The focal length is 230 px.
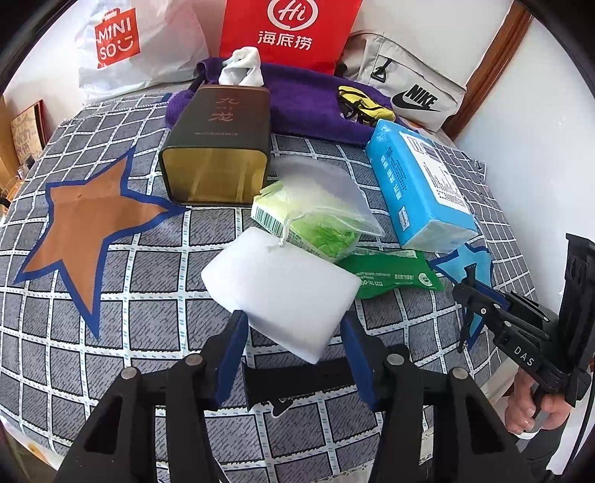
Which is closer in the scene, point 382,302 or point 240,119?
point 240,119

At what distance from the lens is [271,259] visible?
0.427 ft

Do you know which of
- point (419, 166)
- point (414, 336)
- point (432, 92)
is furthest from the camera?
point (432, 92)

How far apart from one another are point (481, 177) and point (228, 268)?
625mm

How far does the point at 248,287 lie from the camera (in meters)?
0.120

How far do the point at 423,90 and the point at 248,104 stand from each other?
44.3 centimetres

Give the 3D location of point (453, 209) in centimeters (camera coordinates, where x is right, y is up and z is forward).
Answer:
(15.5, 4.8, 18.0)

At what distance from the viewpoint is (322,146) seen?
255 millimetres

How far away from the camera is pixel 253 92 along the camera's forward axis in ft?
0.578

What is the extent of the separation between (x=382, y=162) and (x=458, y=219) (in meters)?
0.110

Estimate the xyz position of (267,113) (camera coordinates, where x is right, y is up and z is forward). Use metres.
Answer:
(-0.022, 0.122, 0.164)

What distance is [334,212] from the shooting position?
0.488 feet

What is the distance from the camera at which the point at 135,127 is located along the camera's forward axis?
20.2cm

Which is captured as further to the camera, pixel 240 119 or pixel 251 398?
pixel 240 119

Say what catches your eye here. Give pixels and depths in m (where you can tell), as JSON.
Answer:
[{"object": "red bag", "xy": [290, 33]}, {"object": "white sponge block", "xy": [282, 286], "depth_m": 0.122}, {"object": "dark tin", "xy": [219, 145], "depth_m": 0.130}, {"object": "bed", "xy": [111, 316], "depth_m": 0.118}, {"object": "purple towel", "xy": [308, 100], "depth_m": 0.309}]

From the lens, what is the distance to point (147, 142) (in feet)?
0.632

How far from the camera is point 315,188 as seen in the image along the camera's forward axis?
168 mm

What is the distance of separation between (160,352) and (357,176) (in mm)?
256
